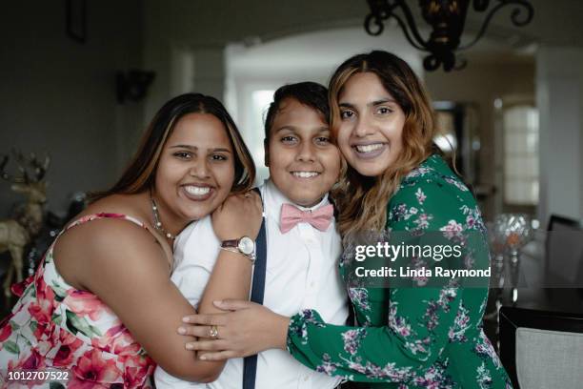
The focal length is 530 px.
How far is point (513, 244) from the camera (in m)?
2.131
